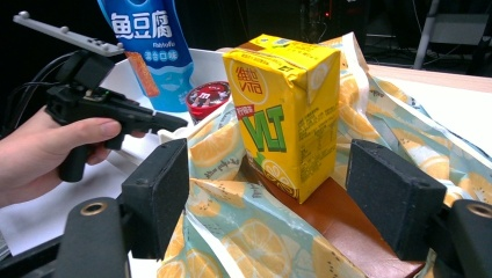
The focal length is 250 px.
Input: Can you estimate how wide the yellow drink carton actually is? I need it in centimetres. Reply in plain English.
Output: Roughly 7 centimeters.
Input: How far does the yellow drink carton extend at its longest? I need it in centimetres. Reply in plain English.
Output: Best guess, 11 centimeters.
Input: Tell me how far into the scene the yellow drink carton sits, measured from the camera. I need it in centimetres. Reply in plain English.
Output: I'd estimate 14 centimeters.
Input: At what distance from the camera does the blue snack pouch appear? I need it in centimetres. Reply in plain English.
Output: About 38 centimeters.
